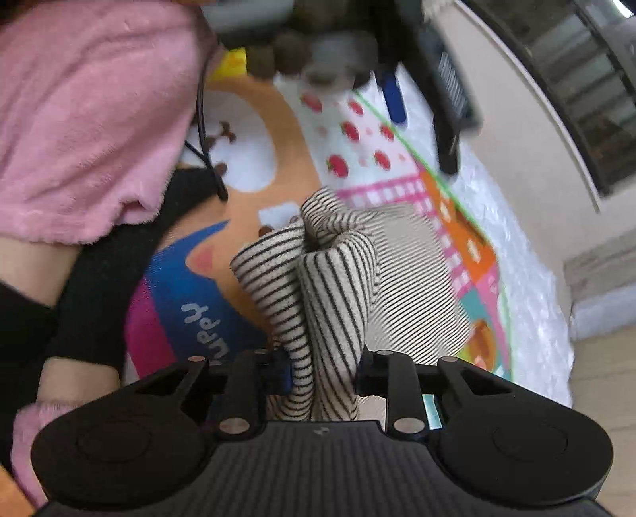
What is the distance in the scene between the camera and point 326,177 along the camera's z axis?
0.305m

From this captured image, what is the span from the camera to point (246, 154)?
25.5 cm

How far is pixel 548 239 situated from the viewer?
1.214 m

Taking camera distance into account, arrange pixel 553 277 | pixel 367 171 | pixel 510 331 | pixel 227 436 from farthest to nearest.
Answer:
pixel 553 277 > pixel 510 331 > pixel 367 171 > pixel 227 436

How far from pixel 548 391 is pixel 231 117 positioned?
2.591 ft

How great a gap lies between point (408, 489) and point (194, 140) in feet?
0.916

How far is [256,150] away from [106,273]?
0.173m

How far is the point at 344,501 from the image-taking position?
0.037m

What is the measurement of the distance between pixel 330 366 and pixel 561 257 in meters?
1.829

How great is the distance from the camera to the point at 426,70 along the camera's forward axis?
0.466 ft

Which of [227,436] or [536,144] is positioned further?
[536,144]

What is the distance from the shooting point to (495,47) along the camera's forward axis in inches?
36.05

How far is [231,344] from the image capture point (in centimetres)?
20.3

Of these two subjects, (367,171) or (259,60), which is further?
(367,171)

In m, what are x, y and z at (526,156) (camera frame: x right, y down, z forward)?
(1.046, -0.568, 1.162)

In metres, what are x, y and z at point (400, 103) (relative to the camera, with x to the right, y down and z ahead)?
(0.079, -0.163, 0.254)

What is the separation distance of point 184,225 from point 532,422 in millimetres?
236

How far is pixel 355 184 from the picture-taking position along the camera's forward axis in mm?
329

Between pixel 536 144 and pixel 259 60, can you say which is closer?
pixel 259 60

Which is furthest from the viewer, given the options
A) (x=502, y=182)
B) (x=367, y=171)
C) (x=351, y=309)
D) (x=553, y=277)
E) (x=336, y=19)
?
(x=502, y=182)

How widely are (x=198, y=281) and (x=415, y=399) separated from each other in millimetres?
181

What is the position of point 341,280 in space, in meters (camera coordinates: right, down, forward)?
(0.007, 0.004, 0.097)

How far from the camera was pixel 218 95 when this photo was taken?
25.7cm
